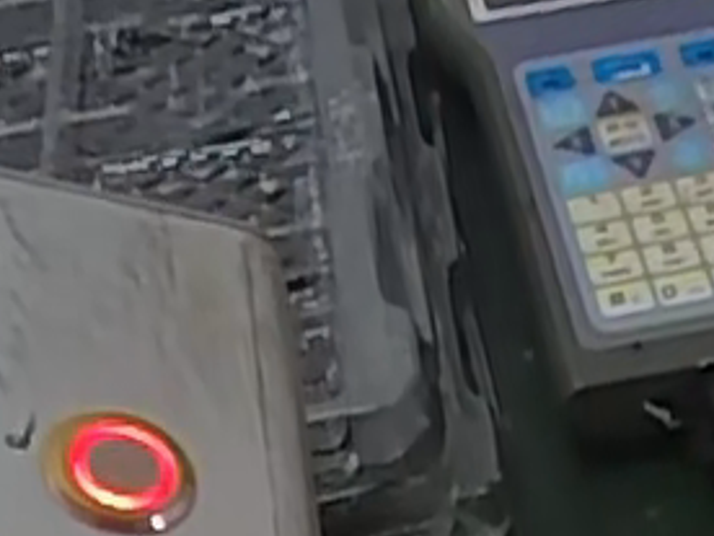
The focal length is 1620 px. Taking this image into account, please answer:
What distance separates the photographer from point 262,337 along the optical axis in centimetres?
26.5

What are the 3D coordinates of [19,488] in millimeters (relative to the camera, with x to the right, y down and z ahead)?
(-46, 30, 226)

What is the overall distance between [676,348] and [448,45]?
0.502 ft

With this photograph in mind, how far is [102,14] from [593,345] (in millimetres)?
177

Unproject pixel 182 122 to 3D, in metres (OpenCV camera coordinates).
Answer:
(-0.046, -0.038, 0.428)

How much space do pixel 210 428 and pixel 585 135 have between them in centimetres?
21.7

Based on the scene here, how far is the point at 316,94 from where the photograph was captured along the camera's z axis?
0.423 meters

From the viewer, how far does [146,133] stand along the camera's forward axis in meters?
0.429

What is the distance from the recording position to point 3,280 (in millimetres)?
252

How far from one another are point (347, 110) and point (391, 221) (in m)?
0.038

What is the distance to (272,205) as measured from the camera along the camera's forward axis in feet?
1.338

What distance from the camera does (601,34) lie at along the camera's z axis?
0.468 meters

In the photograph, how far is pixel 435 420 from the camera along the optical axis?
34.7cm

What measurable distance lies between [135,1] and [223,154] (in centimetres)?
7.4

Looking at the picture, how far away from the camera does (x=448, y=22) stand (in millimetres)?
489

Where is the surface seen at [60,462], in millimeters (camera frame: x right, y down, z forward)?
(-41, 27, 230)

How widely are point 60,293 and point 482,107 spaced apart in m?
0.236

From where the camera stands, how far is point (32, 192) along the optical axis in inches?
10.52
